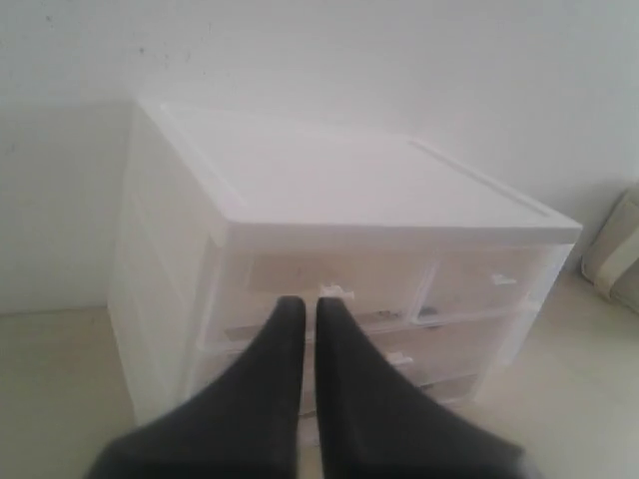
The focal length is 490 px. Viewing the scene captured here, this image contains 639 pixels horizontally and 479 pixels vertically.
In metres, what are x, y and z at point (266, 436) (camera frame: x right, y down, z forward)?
(-0.006, 0.026, 0.058)

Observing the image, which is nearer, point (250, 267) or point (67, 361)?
point (250, 267)

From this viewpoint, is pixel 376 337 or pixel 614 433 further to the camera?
pixel 614 433

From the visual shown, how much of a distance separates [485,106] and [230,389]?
0.650m

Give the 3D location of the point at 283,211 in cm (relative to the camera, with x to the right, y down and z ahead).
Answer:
(-2.2, -0.4, 30.6)

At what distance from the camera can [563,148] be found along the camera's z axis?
77.2cm

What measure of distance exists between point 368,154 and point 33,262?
348 millimetres

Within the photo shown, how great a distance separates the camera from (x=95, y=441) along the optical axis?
395mm

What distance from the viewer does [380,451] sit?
5.5cm

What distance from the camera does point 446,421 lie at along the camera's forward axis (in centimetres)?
6.5

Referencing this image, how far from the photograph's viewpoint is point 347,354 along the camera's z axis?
87mm

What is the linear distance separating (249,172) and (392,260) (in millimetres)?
124

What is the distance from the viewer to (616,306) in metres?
0.888

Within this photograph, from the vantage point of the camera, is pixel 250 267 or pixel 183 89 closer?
pixel 250 267

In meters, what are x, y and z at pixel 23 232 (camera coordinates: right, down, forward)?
(-0.275, 0.013, 0.464)

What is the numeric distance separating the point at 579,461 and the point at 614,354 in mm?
284

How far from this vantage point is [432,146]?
0.643 meters

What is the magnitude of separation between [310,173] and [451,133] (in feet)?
1.047

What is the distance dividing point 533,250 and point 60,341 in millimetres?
452

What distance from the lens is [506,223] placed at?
1.308 feet

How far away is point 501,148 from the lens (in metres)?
0.708
